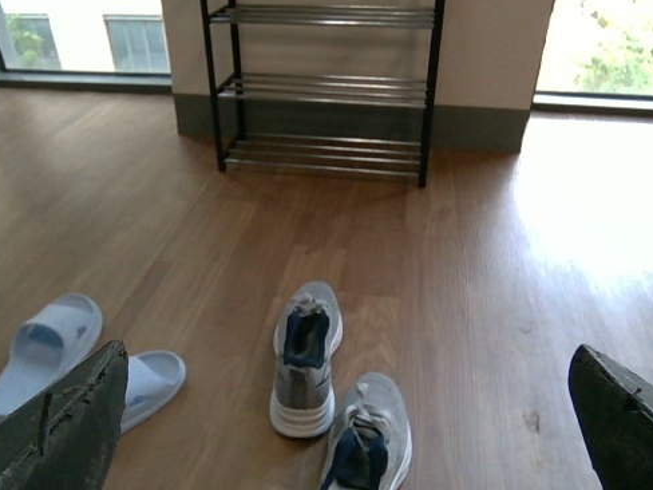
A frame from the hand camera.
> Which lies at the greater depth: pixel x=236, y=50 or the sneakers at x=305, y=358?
pixel x=236, y=50
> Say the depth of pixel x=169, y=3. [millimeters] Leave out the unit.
1406
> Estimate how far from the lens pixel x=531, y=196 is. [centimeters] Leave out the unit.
125.4
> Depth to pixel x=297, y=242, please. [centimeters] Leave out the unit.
106.8
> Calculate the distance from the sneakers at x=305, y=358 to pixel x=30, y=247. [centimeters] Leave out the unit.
70.0
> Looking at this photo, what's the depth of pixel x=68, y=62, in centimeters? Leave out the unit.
228.7
